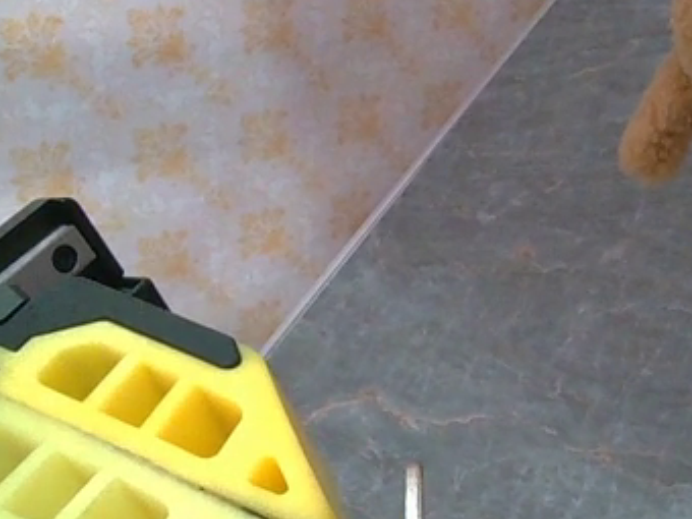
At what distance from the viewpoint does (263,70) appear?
0.716 m

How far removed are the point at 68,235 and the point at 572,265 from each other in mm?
423

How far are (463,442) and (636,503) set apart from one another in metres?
0.131

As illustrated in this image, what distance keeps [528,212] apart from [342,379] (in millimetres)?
195

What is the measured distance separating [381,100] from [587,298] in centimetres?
34.0

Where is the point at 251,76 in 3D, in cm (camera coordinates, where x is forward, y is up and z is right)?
(71.2, 15.7, -8.0)

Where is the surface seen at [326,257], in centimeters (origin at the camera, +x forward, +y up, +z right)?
(80.9, 0.1, -1.8)

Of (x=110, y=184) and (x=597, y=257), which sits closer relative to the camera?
(x=597, y=257)

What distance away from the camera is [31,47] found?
0.631m

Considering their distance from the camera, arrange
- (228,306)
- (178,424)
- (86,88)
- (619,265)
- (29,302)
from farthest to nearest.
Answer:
(228,306), (86,88), (619,265), (29,302), (178,424)

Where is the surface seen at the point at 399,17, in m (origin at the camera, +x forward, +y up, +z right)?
(0.755, 0.224, 0.052)

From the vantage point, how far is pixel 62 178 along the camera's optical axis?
2.206 ft

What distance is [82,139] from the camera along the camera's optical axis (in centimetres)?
66.9

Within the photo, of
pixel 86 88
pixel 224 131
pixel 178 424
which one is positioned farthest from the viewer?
pixel 224 131

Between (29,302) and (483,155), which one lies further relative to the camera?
(483,155)

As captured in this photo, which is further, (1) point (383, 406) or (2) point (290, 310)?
(2) point (290, 310)

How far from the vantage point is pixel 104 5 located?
0.644 m

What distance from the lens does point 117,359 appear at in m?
0.132

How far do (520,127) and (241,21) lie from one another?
25.0 centimetres

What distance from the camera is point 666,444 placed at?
420mm

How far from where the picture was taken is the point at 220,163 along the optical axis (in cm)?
72.7

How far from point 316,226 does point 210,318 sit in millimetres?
135

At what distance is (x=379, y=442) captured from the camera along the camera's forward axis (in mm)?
566
